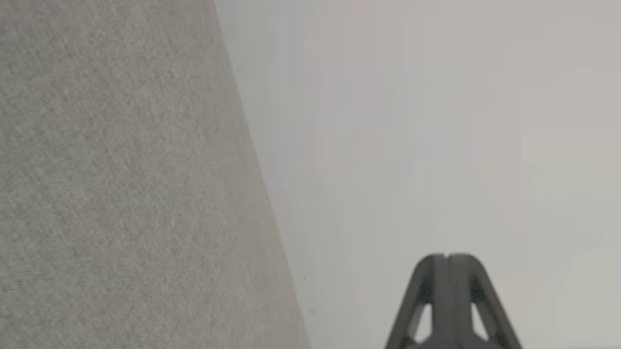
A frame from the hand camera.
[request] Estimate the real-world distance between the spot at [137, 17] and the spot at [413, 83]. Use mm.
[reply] Roughly 328 mm.
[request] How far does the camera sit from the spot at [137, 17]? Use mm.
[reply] It's roughly 291 mm from the lens.
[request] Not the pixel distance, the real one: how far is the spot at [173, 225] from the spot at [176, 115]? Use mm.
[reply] Straight line: 60 mm.
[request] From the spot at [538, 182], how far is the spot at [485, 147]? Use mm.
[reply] Roughly 77 mm in a straight line.
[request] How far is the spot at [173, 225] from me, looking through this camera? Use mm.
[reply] Roughly 309 mm.
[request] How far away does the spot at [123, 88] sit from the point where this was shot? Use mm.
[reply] That's 274 mm.
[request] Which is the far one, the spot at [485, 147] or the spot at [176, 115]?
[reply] the spot at [485, 147]
